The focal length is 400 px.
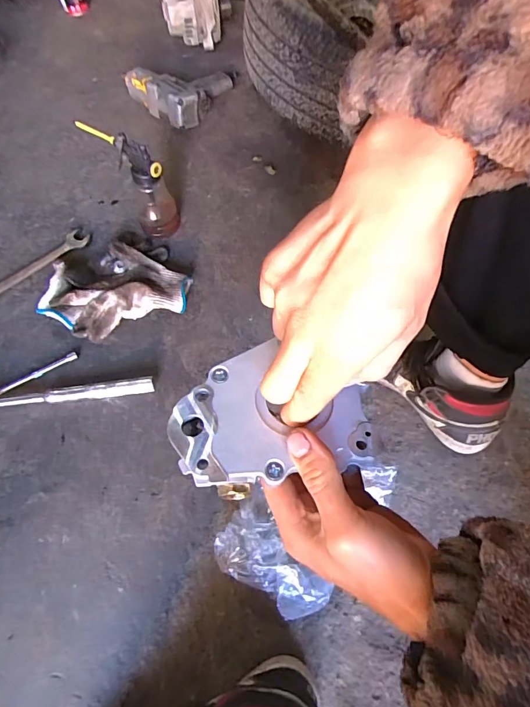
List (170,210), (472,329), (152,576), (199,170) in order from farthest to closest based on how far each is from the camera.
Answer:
1. (199,170)
2. (170,210)
3. (152,576)
4. (472,329)

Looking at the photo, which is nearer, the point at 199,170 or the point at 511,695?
the point at 511,695

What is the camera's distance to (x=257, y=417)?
0.870 feet

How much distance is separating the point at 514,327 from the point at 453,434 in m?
0.203

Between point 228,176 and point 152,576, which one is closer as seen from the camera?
point 152,576

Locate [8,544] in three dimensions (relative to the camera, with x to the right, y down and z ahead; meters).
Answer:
(-0.295, 0.221, 0.462)

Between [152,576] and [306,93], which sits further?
[306,93]

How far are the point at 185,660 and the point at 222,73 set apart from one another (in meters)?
1.073

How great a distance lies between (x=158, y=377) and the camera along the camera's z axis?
1.927 ft

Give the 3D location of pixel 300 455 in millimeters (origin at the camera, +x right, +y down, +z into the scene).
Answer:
(21, 62, 244)

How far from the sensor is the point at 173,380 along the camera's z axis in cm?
59.2

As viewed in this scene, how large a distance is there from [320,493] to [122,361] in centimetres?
43.4

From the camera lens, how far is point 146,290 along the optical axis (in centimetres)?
60.9

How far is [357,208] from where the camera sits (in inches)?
7.60

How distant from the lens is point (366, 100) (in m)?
0.176

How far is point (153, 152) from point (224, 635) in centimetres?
83.4

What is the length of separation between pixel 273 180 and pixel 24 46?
2.336 feet

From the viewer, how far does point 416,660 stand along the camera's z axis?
8.17 inches

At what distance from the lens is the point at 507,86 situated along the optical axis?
14.0cm

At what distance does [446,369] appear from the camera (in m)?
0.515

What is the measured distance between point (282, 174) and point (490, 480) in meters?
0.685

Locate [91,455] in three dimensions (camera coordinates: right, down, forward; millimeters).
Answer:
(-228, 134, 526)

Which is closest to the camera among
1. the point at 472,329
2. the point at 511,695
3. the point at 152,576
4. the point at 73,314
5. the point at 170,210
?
the point at 511,695
